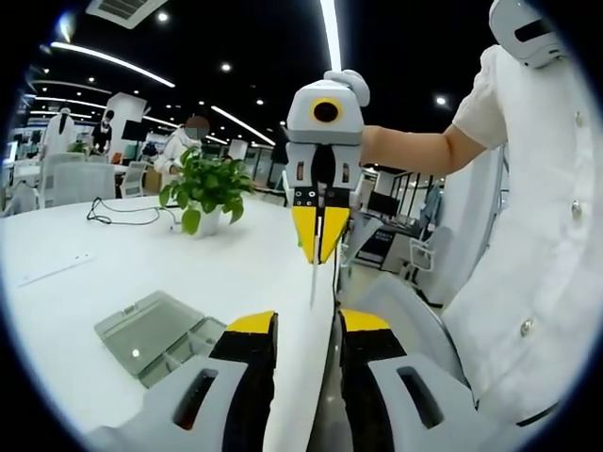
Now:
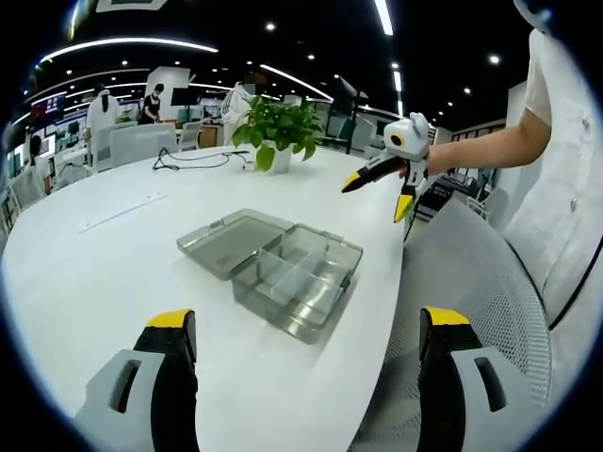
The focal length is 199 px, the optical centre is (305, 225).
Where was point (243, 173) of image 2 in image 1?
[170, 235]
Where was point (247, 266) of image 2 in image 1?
[157, 365]
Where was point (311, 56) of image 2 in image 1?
[260, 102]
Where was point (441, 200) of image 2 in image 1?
[383, 244]
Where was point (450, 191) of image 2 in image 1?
[392, 235]
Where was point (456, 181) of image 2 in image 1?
[398, 224]
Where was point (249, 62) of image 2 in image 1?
[201, 102]
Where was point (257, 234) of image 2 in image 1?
[168, 323]
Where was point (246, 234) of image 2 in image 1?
[158, 324]
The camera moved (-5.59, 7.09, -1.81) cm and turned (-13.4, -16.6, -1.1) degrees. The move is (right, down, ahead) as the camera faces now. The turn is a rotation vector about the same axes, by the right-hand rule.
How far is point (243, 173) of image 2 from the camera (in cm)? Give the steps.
In image 1: (170, 235)
Lens distortion: too large to triangulate
Estimated depth ≈ 68.5 cm
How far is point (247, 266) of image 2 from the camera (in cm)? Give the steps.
In image 1: (157, 365)
Lens distortion: too large to triangulate
Estimated depth ≈ 23.1 cm
